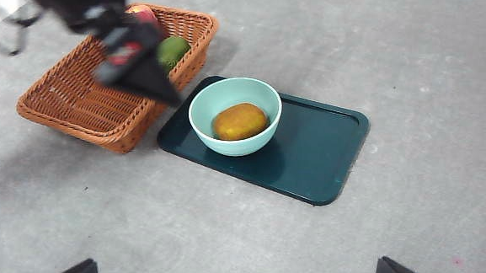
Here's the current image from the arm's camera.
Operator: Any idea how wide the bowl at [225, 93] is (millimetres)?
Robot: roughly 119 millimetres
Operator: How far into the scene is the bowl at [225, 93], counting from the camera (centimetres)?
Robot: roughly 52.5 centimetres
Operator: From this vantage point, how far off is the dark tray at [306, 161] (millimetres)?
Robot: roughly 493 millimetres
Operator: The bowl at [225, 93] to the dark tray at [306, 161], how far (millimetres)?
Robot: roughly 146 millimetres
